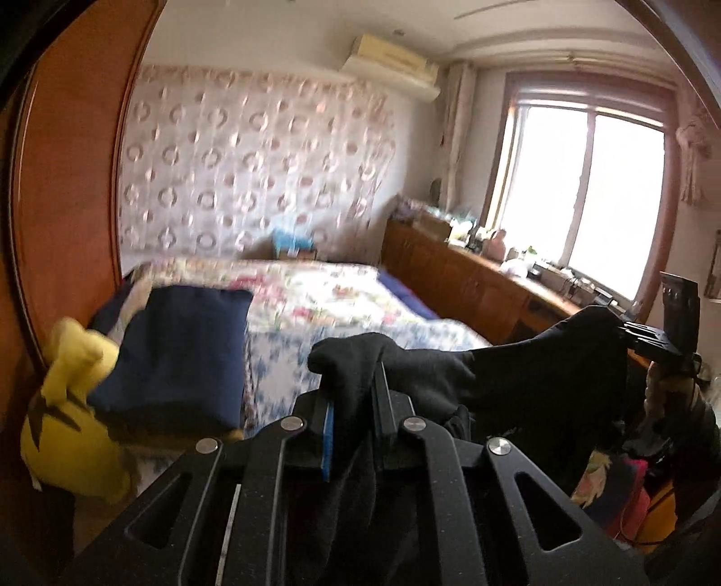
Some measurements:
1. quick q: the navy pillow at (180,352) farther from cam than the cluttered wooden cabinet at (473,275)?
No.
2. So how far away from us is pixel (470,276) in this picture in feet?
Around 5.7 ft.
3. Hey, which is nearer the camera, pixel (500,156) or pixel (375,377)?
Pixel (375,377).
